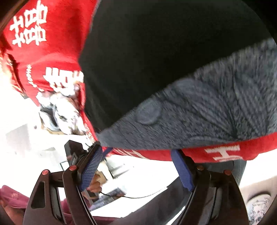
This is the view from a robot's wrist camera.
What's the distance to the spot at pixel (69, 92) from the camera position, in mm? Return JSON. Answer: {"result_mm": 644}
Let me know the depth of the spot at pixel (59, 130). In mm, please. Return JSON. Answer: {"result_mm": 674}
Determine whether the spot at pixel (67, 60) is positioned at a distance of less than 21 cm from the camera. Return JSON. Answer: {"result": false}
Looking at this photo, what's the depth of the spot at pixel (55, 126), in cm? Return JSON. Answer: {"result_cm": 64.8}
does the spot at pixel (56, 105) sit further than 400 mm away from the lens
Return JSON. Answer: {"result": true}
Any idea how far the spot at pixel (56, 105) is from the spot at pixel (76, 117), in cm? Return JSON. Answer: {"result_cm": 19.9}
